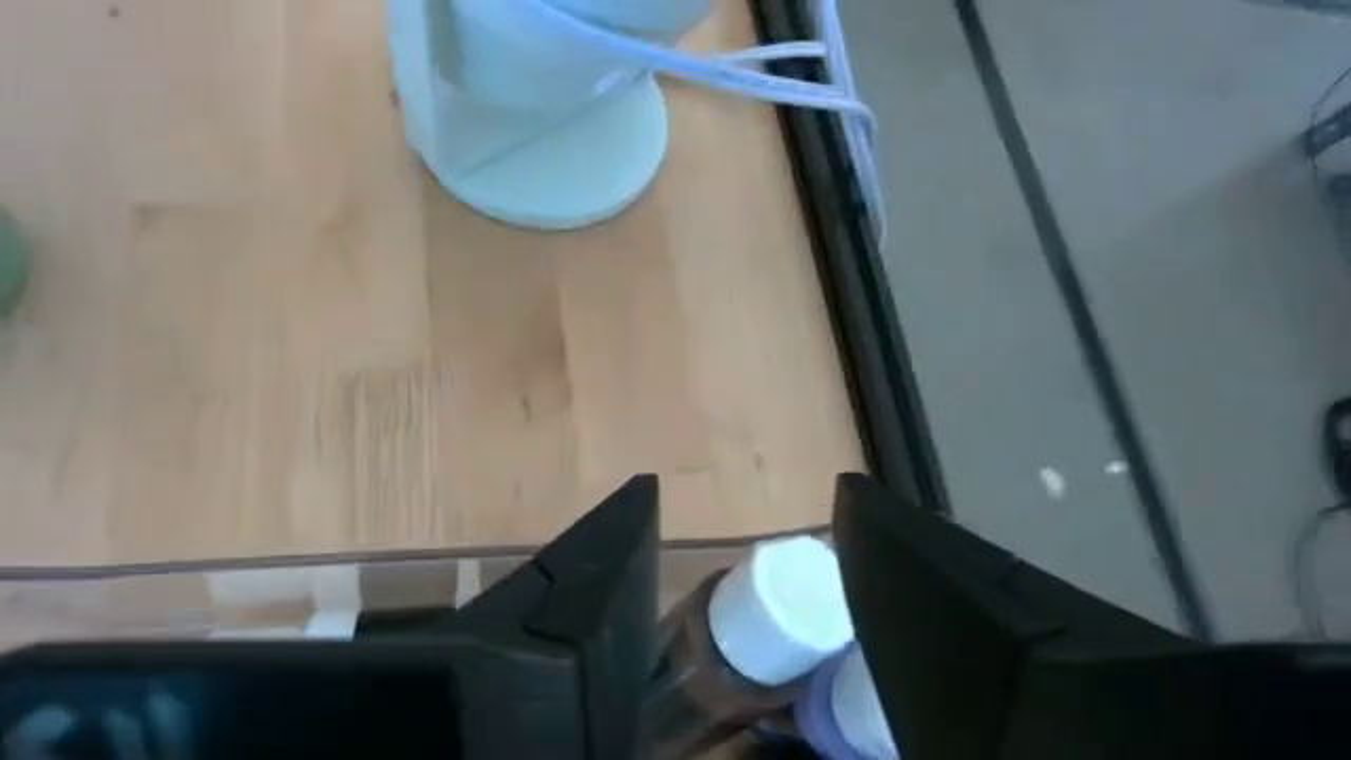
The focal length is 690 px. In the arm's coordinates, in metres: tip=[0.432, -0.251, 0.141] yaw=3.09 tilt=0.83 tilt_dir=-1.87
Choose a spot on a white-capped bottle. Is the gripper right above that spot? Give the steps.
White-capped bottle: pixel (782, 600)
Spot straight below the gripper: (602, 607)
Error right in the picture ≈ 0.023 m
Error up in the picture ≈ -0.009 m
Picture right, in the arm's axes = (cos(yaw), sin(yaw)) = (cos(3.09), sin(3.09)) = (-0.999, 0.052)
Picture up, in the arm's axes = (-sin(yaw), cos(yaw)) = (-0.052, -0.999)
Move = error right · picture right + error up · picture up = 0.023 · (-0.999, 0.052) + (-0.009) · (-0.052, -0.999) = (-0.023, 0.010) m
New position = tip + move = (0.432, -0.251) + (-0.023, 0.010) = (0.409, -0.241) m
Length of the move = √((-0.023)² + 0.010²) = 0.025 m
Lined up (within 0.02 m)? 0.025 ≥ 0.02, so no
